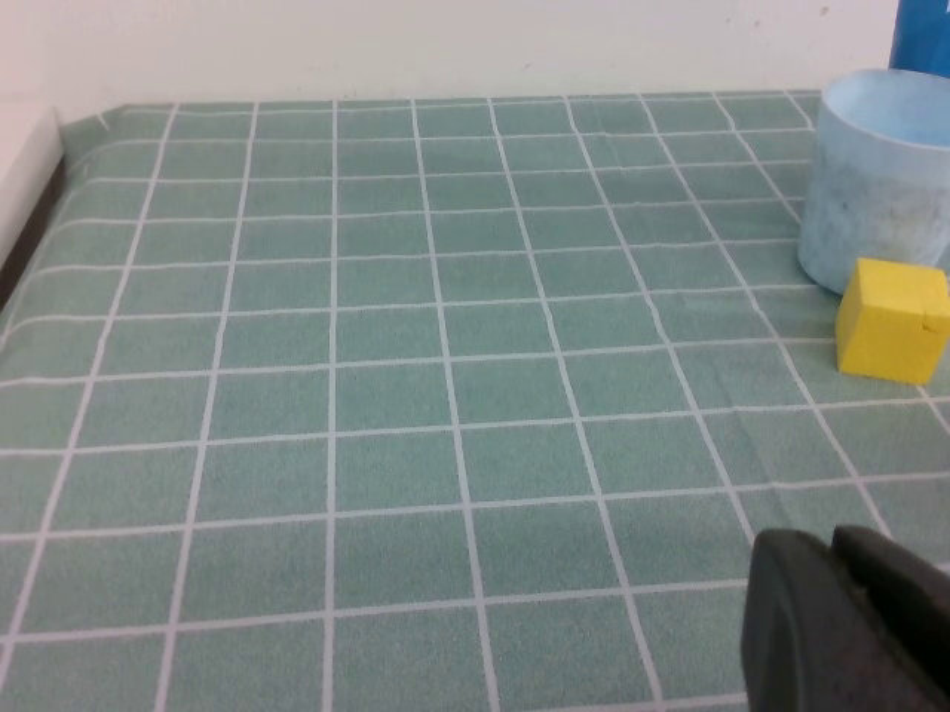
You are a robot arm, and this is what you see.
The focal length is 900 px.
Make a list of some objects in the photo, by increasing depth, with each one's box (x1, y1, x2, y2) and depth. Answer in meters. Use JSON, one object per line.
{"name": "yellow block", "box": [836, 258, 950, 384], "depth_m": 0.373}
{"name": "light blue cup", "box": [799, 70, 950, 294], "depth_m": 0.389}

